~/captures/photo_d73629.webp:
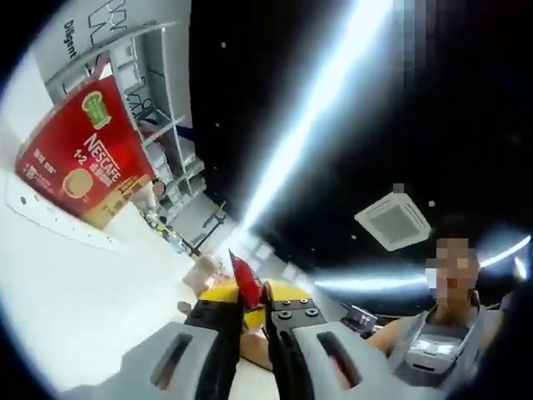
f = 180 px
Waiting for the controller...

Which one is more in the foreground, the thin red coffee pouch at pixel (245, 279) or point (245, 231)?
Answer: thin red coffee pouch at pixel (245, 279)
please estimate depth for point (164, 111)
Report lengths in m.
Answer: 2.01
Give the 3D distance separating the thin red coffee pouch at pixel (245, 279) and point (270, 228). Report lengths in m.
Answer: 4.49
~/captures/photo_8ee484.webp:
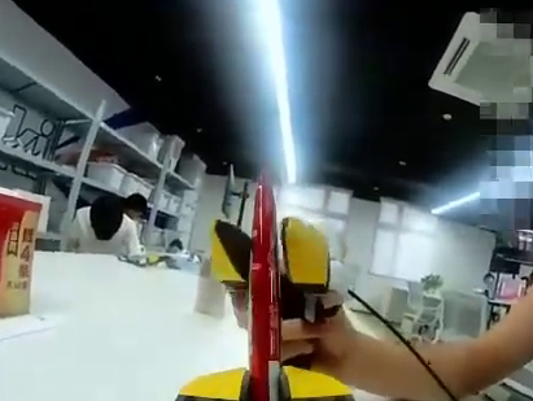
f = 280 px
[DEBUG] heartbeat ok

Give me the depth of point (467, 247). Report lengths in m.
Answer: 4.11
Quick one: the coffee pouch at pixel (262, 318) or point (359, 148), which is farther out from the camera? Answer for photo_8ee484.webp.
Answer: point (359, 148)
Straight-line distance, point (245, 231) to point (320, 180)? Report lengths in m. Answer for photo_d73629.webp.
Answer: 3.33
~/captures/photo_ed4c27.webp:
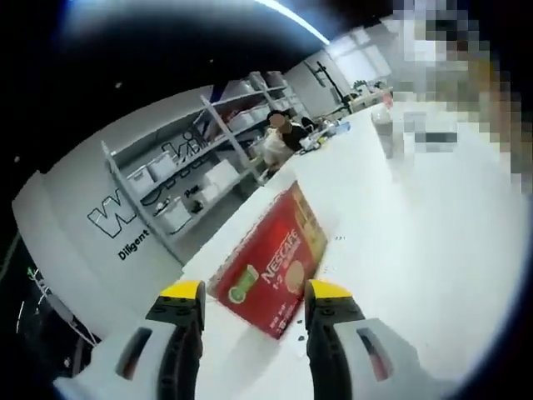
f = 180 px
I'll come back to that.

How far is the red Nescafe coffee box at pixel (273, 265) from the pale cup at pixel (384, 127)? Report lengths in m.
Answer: 0.53
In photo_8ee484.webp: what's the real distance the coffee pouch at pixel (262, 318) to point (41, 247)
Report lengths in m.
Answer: 2.72
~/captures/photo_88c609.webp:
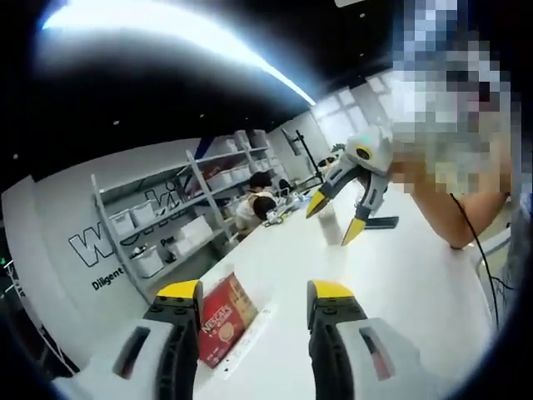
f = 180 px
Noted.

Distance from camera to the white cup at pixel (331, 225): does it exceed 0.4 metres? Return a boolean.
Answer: True
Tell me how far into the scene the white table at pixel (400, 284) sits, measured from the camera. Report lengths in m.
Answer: 0.29
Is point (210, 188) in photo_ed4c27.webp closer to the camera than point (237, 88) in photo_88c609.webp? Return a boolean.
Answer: True
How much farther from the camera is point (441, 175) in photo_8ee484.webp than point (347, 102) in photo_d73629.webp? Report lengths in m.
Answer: 2.21
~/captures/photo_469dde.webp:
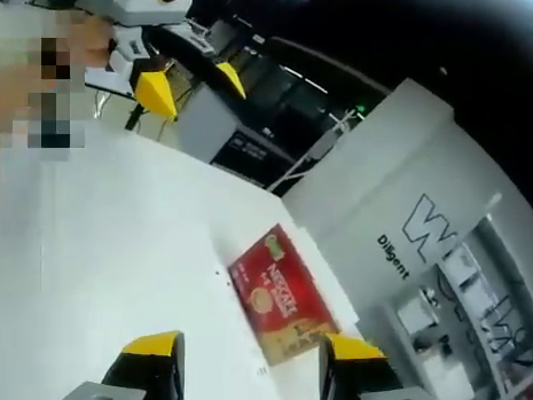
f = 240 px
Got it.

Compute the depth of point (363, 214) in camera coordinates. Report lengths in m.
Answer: 2.56
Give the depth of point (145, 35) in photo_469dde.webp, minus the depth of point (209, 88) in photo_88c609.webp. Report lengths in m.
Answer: -1.97
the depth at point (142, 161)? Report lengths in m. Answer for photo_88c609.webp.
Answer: 2.41
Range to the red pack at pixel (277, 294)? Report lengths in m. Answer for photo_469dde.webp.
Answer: 0.43
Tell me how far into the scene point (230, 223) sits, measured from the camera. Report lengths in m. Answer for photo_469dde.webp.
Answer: 0.68
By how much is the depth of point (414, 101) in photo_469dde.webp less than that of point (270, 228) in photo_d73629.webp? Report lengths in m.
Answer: 2.32
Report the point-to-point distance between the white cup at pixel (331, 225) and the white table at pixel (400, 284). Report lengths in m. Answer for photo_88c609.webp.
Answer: 0.37
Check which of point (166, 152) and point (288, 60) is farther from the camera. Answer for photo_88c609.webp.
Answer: point (166, 152)
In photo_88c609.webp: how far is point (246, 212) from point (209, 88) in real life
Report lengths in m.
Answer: 1.95
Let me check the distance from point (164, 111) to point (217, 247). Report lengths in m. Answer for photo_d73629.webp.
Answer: 3.81
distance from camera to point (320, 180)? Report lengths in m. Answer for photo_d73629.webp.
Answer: 2.40
